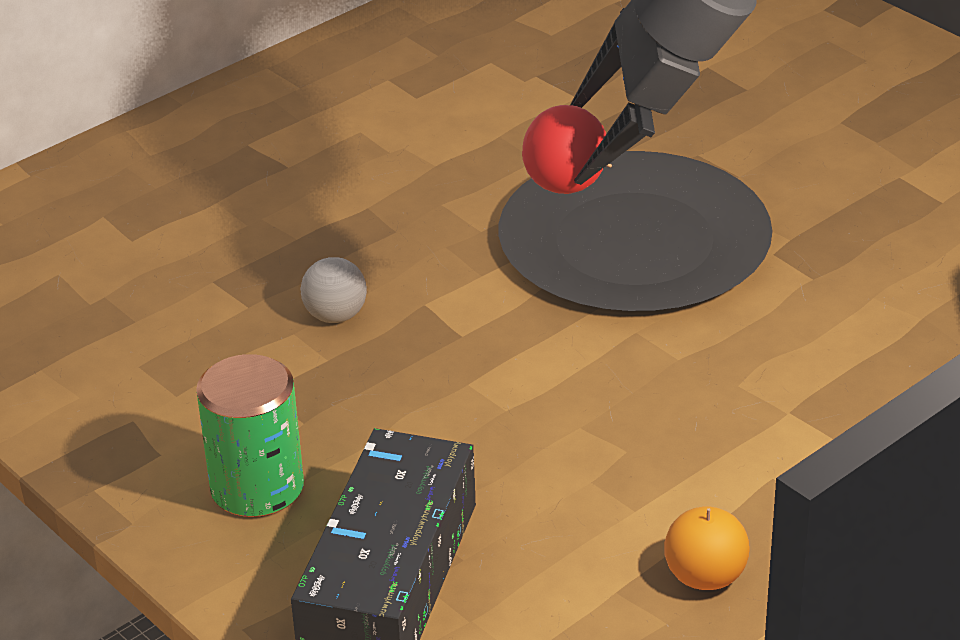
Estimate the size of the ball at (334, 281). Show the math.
Physical span ≈ 5.5 cm
Endpoints: (334, 257), (334, 322)
Apparent span = 322 - 257 = 65 px
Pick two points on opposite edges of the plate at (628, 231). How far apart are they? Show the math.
Physical span ≈ 24.3 cm
Endpoints: (499, 231), (771, 231)
Apparent span = 771 - 499 = 272 px
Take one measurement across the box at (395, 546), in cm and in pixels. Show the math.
Physical span ≈ 10.0 cm
Endpoints: (329, 519), (448, 568)
Apparent span = sqrt((448 - 329)^2 + (568 - 519)^2) = 129 px
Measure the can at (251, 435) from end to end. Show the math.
Physical span ≈ 12.6 cm
Endpoints: (241, 355), (261, 515)
Apparent span = sqrt((261 - 241)^2 + (515 - 355)^2) = 161 px
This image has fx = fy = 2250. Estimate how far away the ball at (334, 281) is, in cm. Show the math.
Distance = focal length * physical span / apparent span = 2250 * 5.5 / 65 = 190.4 cm
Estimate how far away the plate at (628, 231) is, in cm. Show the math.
Distance = focal length * physical span / apparent span = 2250 * 24.3 / 272 = 201.0 cm
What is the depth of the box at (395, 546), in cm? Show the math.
Distance = focal length * physical span / apparent span = 2250 * 10.0 / 129 = 174.4 cm
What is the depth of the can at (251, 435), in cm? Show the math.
Distance = focal length * physical span / apparent span = 2250 * 12.6 / 161 = 176.1 cm
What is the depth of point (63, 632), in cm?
250.3
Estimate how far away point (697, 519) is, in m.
1.653
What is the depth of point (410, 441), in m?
1.719
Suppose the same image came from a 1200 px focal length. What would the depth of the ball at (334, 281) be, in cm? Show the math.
Distance = focal length * physical span / apparent span = 1200 * 5.5 / 65 = 101.5 cm
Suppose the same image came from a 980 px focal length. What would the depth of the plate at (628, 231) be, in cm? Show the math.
Distance = focal length * physical span / apparent span = 980 * 24.3 / 272 = 87.6 cm
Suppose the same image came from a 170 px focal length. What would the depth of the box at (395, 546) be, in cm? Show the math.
Distance = focal length * physical span / apparent span = 170 * 10.0 / 129 = 13.2 cm
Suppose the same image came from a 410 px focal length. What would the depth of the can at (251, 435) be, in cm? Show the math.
Distance = focal length * physical span / apparent span = 410 * 12.6 / 161 = 32.1 cm
